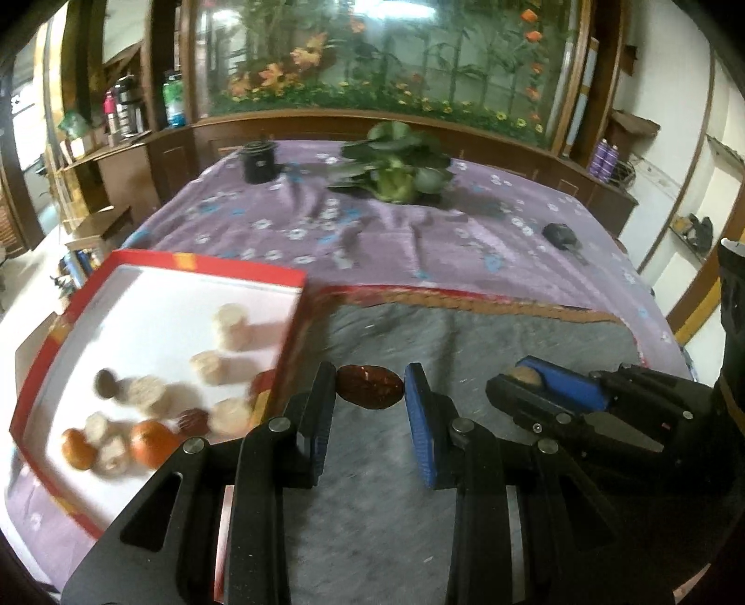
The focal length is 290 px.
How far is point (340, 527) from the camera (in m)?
0.128
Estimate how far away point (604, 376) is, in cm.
11.2
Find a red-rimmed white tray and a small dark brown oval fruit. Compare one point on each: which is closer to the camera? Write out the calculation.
Red-rimmed white tray: at (140, 316), depth ≈ 21.6 cm
Small dark brown oval fruit: at (373, 387), depth ≈ 11.5 cm
Depths: 11.5 < 21.6
Closer to the camera: small dark brown oval fruit
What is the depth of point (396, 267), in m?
0.300
